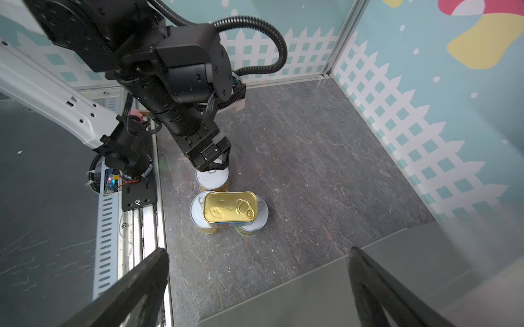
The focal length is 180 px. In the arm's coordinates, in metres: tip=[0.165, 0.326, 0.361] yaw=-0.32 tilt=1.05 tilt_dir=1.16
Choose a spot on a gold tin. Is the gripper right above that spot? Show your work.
Gold tin: pixel (229, 208)
Going straight down, the gripper lands at: (228, 278)
Gap right in the picture ≈ -0.011 m
Gap up in the picture ≈ 0.103 m
Picture right, in the arm's axes = (cos(yaw), sin(yaw)) = (cos(-0.32), sin(-0.32)) = (0.949, -0.315)
Picture up, in the arm's axes = (-sin(yaw), cos(yaw)) = (0.315, 0.949)
Move = gap right × picture right + gap up × picture up = -0.011 × (0.949, -0.315) + 0.103 × (0.315, 0.949) = (0.022, 0.101) m
New position = tip + move = (0.165, 0.326) + (0.022, 0.101) = (0.187, 0.427) m
Length of the move = √(0.022² + 0.101²) = 0.103 m
Lined up (within 0.02 m)? 0.103 ≥ 0.02, so no
